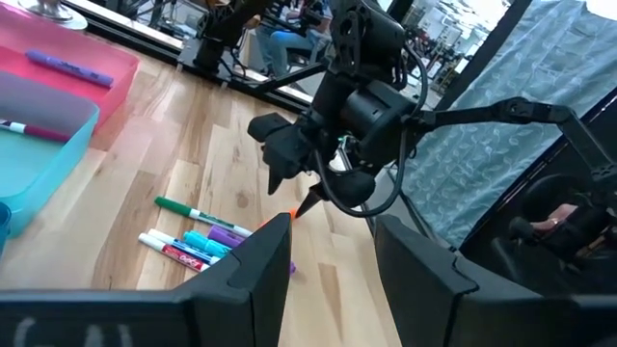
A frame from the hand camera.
Operator: distance from fingertips to the blue bin seen at (40, 99)? Round it.
Robot: I'd put it at 45 cm.
